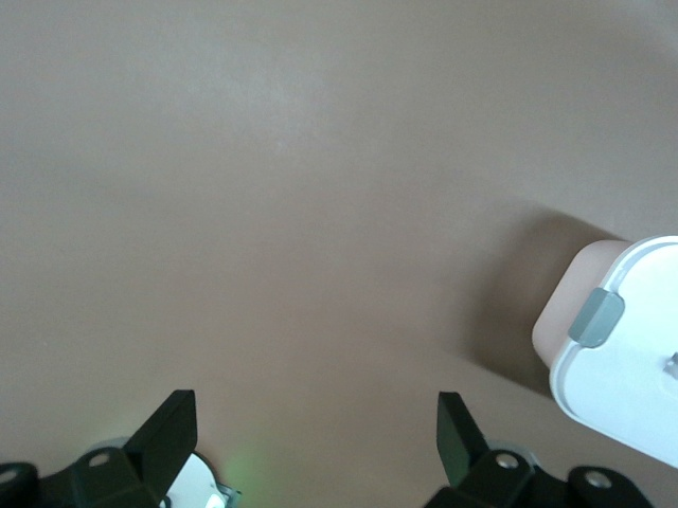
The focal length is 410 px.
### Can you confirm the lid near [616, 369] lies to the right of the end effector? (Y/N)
Y

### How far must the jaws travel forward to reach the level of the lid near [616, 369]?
About 11.4 inches.

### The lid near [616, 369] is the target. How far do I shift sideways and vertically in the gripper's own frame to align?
12.5 inches to the right, 3.5 inches down.

